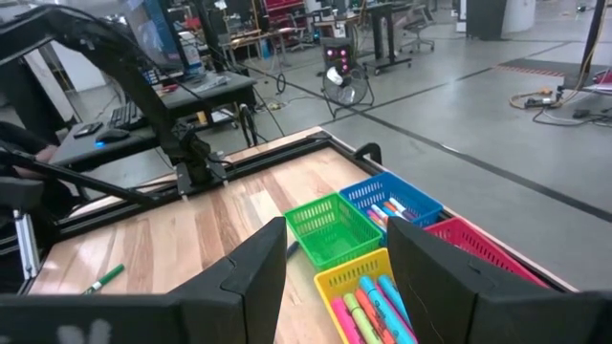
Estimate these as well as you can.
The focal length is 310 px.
(1) How distant is the blue marker at (394,323) from the gripper fingertips?
Options: 596 mm | 311 mm
Solution: 311 mm
